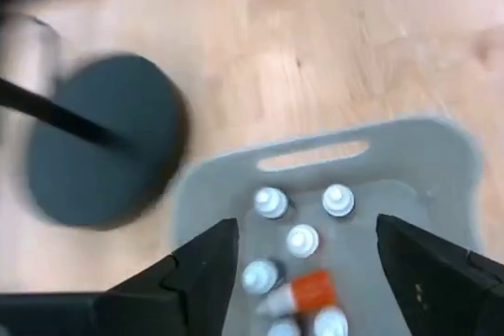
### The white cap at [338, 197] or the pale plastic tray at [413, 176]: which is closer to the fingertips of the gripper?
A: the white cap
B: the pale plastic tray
A

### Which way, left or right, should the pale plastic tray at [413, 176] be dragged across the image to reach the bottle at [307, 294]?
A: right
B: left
B

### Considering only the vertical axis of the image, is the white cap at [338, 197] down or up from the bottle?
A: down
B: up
B

